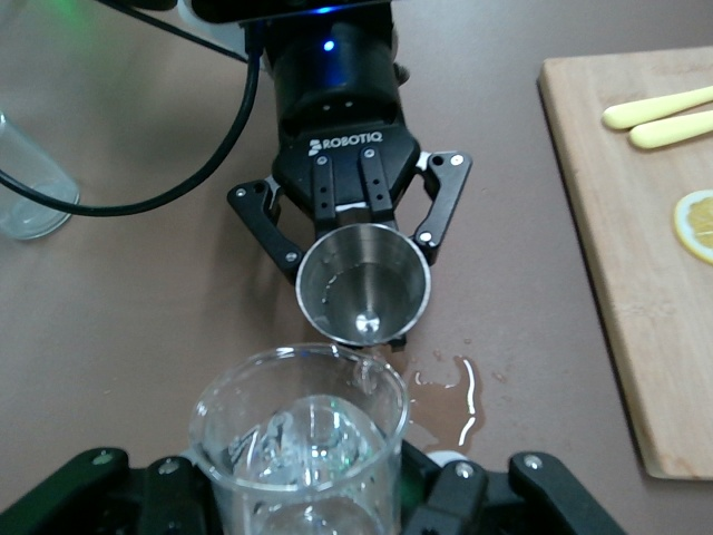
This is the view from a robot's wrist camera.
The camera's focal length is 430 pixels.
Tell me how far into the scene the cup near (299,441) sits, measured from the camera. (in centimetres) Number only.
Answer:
13.0
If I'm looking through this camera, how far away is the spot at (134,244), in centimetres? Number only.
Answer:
34.7
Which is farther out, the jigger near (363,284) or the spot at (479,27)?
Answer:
spot at (479,27)
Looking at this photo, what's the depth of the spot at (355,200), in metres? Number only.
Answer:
0.198
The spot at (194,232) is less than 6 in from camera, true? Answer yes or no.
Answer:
No.
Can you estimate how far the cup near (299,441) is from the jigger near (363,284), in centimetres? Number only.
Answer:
7.7
